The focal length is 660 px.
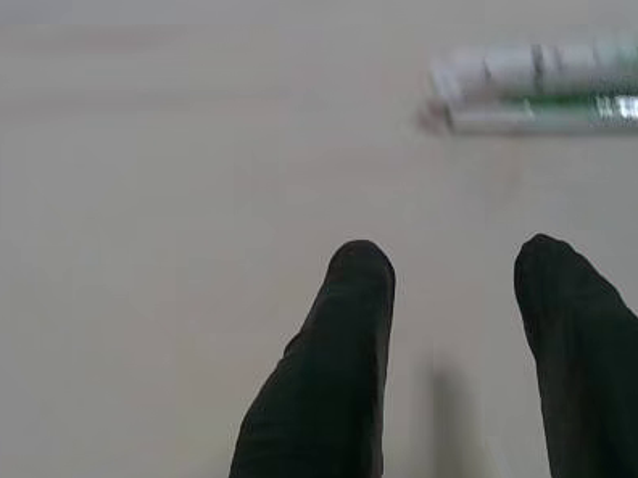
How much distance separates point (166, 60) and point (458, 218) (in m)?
0.143

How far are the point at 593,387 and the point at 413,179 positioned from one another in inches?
6.21

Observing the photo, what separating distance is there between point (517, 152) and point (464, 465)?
105mm

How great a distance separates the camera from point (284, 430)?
6.6 cm

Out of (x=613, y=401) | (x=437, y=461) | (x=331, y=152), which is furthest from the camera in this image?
(x=331, y=152)

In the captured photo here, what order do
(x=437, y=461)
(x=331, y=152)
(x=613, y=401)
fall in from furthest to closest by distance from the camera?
(x=331, y=152)
(x=437, y=461)
(x=613, y=401)

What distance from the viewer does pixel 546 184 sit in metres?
0.211

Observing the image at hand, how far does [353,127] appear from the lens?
0.781 feet

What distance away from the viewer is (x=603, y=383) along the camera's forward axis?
0.222 feet

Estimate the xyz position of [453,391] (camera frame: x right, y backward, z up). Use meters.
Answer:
(0.038, -0.181, -0.042)

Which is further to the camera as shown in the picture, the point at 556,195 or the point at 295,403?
the point at 556,195

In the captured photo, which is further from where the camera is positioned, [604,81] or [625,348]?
[604,81]

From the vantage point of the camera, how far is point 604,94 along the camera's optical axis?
21.8cm

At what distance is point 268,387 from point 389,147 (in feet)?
0.551

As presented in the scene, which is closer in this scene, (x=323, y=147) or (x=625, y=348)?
(x=625, y=348)

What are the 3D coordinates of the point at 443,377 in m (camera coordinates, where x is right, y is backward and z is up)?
(0.035, -0.183, -0.039)

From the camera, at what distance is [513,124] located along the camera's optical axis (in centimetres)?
22.4

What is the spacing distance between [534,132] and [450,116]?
0.030 m

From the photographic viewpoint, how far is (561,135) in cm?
21.9

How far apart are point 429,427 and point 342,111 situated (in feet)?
0.390

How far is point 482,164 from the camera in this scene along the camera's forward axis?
0.219 meters

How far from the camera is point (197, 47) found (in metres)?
0.276

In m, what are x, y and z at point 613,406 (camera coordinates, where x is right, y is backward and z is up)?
(0.030, -0.065, -0.017)
